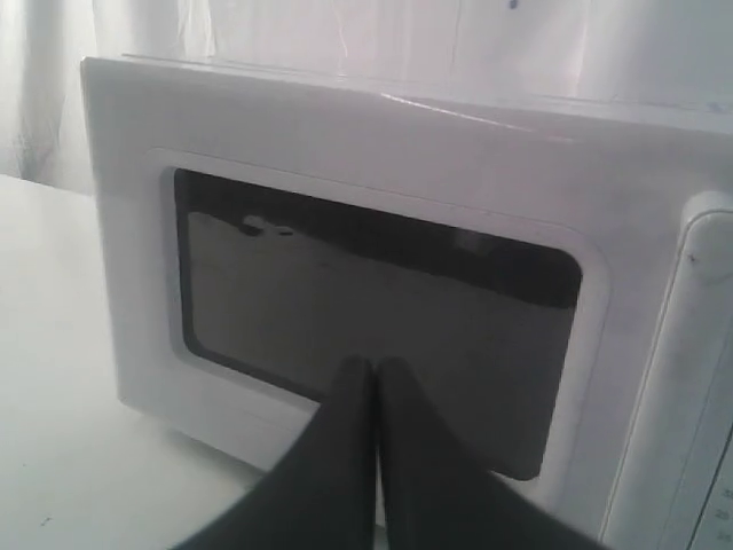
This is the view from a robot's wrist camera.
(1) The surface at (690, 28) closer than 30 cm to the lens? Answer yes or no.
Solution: No
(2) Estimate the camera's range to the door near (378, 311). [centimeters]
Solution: Around 28.7 cm.
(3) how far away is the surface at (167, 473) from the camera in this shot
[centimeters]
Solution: Approximately 37.0 cm.
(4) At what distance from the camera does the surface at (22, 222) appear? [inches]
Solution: The depth is 30.4 in.
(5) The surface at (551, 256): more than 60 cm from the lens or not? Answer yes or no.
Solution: No
